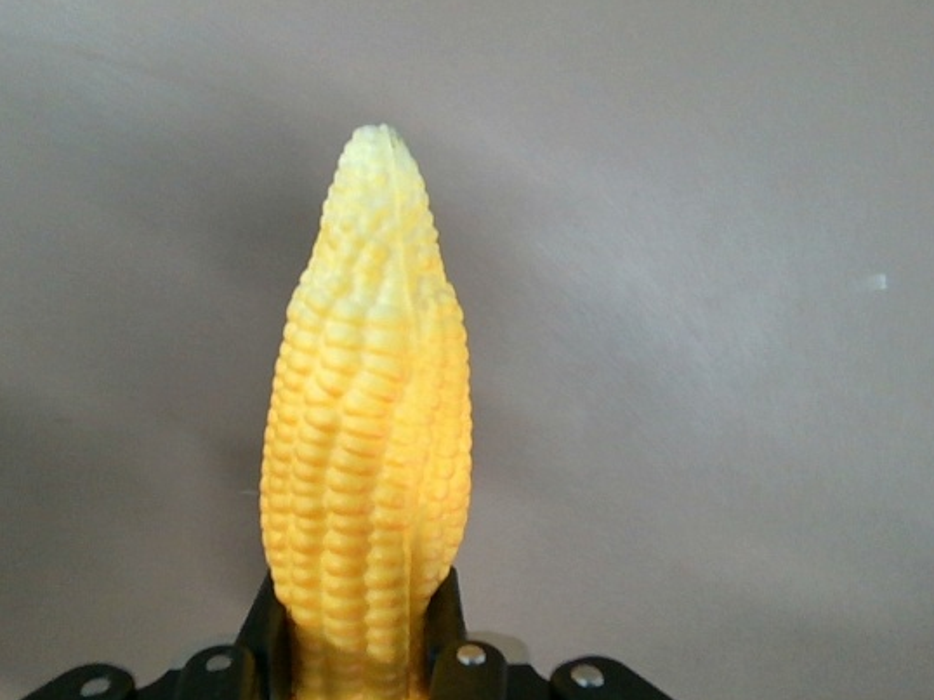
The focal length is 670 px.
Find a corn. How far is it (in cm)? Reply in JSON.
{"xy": [365, 475], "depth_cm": 12.2}
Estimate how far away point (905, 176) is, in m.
0.222
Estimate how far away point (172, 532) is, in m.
0.270
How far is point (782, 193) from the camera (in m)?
0.227
